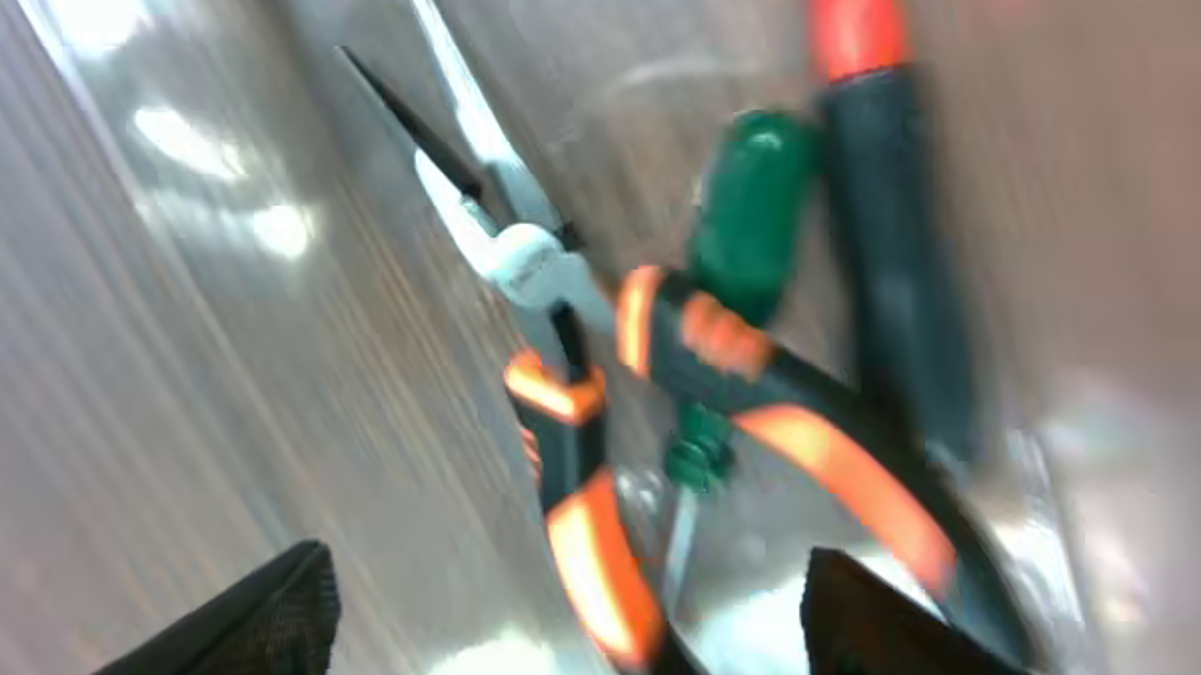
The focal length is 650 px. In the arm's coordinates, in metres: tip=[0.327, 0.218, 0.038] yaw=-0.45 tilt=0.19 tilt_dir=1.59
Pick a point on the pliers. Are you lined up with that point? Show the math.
Pliers: at (690, 348)
Spot straight below the gripper: (582, 472)
Error right in the image: about 0.018 m
Error up in the image: about 0.029 m
Image right, in the arm's axes = (cos(yaw), sin(yaw)) = (cos(-0.45), sin(-0.45)) = (0.900, -0.435)
Image up, in the arm's axes = (-sin(yaw), cos(yaw)) = (0.435, 0.900)
Move = error right * image right + error up * image up = 0.018 * (0.900, -0.435) + 0.029 * (0.435, 0.900) = (0.029, 0.018) m
New position = tip + move = (0.327, 0.218) + (0.029, 0.018) = (0.356, 0.236) m
Distance to move = sqrt(0.029^2 + 0.018^2) = 0.034 m
Lined up (within 0.02 m)? 0.034 >= 0.02, so no
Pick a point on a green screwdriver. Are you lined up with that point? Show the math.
Green screwdriver: at (758, 180)
Spot straight below the gripper: (582, 472)
Error right in the image: about 0.030 m
Error up in the image: about 0.055 m
Image right, in the arm's axes = (cos(yaw), sin(yaw)) = (cos(-0.45), sin(-0.45)) = (0.900, -0.435)
Image up, in the arm's axes = (-sin(yaw), cos(yaw)) = (0.435, 0.900)
Move = error right * image right + error up * image up = 0.030 * (0.900, -0.435) + 0.055 * (0.435, 0.900) = (0.051, 0.036) m
New position = tip + move = (0.327, 0.218) + (0.051, 0.036) = (0.378, 0.254) m
Distance to move = sqrt(0.051^2 + 0.036^2) = 0.062 m
Lined up (within 0.02 m)? 0.062 >= 0.02, so no
